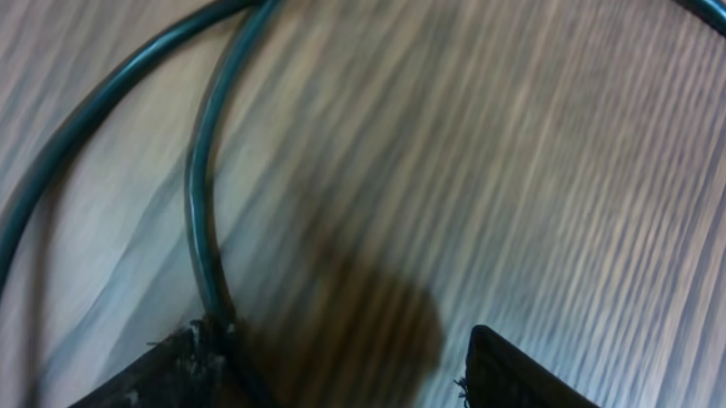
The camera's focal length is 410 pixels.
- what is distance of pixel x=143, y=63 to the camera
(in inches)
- It's about 3.9 in away.
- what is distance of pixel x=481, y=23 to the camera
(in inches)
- It's about 4.5 in away.
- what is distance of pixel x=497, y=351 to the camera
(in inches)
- It's about 3.2 in away.
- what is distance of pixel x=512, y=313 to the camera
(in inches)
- It's about 4.4 in away.
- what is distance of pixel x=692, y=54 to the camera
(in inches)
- It's about 4.9 in away.
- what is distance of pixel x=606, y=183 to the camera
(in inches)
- It's about 4.7 in away.
